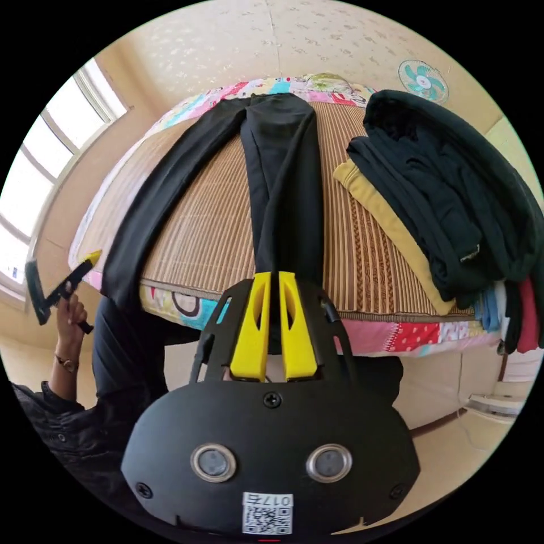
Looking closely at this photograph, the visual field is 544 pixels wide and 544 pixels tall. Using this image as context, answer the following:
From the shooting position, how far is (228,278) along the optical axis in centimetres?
18.0

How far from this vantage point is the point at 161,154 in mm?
340
